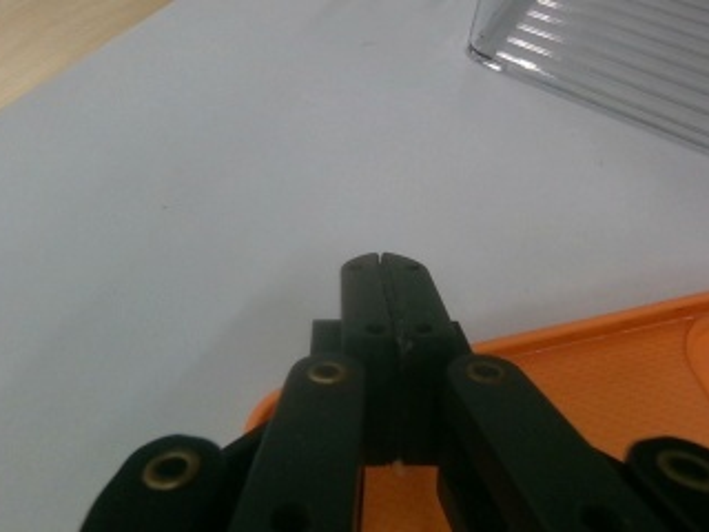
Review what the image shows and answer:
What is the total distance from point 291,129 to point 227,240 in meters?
0.046

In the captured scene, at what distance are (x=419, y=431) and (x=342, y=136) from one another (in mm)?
111

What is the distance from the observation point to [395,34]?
0.602 ft

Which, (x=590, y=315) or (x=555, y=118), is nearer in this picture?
(x=590, y=315)

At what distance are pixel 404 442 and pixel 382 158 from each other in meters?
0.103

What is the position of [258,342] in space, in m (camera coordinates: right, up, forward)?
(-0.024, -0.019, 0.118)

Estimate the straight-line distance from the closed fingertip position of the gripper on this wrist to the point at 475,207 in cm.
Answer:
4.9

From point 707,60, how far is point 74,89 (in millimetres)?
227

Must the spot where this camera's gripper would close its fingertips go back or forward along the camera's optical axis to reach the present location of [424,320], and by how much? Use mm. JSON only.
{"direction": "back", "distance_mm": 46}

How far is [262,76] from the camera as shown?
168mm

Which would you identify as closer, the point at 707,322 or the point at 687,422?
the point at 687,422

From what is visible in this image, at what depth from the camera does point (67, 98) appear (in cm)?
15.8

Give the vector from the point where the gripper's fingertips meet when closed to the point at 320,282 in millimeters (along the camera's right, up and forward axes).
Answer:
(-14, 2, 15)

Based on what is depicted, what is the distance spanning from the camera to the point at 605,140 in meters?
0.160

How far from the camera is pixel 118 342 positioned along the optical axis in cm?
11.6

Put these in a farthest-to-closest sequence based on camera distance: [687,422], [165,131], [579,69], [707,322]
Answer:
[579,69] → [165,131] → [707,322] → [687,422]

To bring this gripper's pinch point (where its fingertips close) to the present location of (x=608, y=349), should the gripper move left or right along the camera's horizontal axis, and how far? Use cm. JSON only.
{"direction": "right", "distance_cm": 5.4}

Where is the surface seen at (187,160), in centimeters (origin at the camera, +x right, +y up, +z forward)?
(-5.2, 3.3, 14.6)

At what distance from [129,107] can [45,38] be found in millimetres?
90

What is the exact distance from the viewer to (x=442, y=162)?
152 millimetres

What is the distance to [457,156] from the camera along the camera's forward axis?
0.503ft

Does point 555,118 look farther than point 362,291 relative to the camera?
Yes

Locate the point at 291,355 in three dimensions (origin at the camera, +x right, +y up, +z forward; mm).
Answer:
(-16, -22, 117)

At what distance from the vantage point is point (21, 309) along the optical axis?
0.388ft

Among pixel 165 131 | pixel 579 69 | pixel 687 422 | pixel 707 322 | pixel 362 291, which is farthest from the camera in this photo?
pixel 579 69

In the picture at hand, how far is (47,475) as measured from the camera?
0.327 ft
